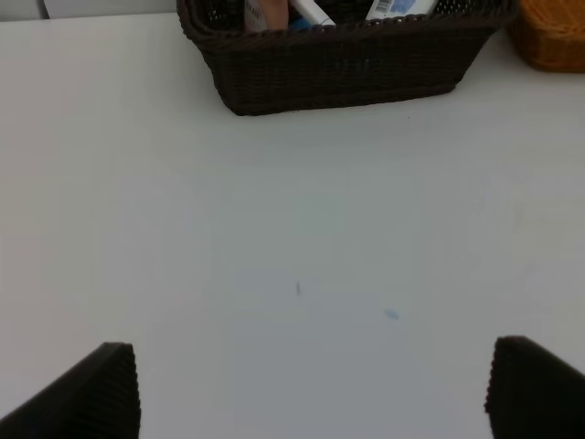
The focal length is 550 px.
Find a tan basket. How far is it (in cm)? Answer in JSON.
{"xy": [547, 32], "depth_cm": 51.3}
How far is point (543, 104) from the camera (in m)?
0.525
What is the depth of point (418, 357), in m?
0.359
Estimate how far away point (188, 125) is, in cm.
49.5
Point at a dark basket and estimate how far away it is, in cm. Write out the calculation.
Location: (358, 61)
Opposite edges: (204, 57), (474, 57)
Size in pixels = 474 - 204 = 270 px
Physical size ≈ 23.3 cm
Depth = focal length · physical size / size in pixels = 550 · 23.3 / 270 = 47.5 cm
